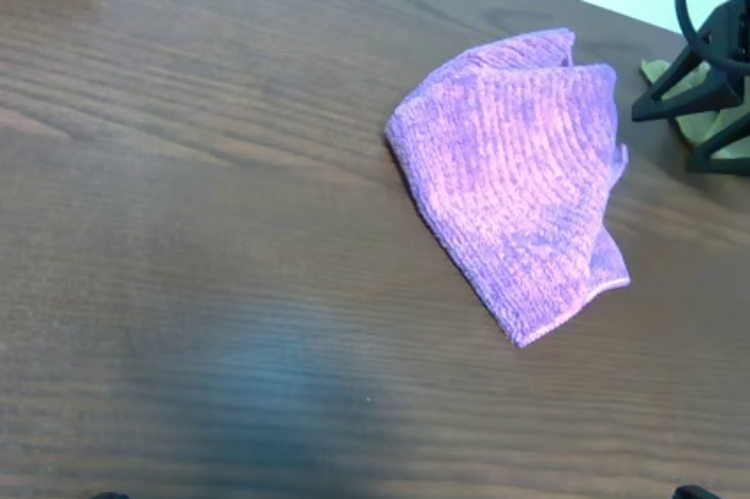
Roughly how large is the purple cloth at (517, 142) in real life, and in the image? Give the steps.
Real size ≈ 16.2 cm
Edges: (463, 53), (606, 288)
Size in the image = sqrt((606 - 463)^2 + (288 - 53)^2) = 275 px
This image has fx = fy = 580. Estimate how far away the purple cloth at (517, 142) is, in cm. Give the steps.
Distance = focal length * real size / size in the image = 580 * 16.2 / 275 = 34.2 cm
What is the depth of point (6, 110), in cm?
26.7
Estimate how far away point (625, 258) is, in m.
0.368
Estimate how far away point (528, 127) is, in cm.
32.9
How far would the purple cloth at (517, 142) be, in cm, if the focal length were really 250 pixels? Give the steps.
Distance = focal length * real size / size in the image = 250 * 16.2 / 275 = 14.7 cm
